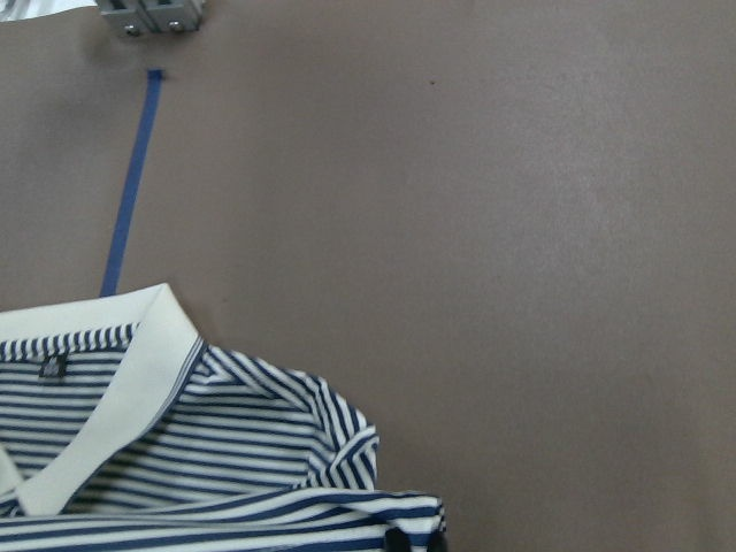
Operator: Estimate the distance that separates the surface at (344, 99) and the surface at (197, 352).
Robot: 176 mm
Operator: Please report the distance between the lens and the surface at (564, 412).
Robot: 254 mm
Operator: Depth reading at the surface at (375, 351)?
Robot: 278 mm
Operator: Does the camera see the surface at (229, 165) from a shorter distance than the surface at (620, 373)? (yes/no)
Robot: No
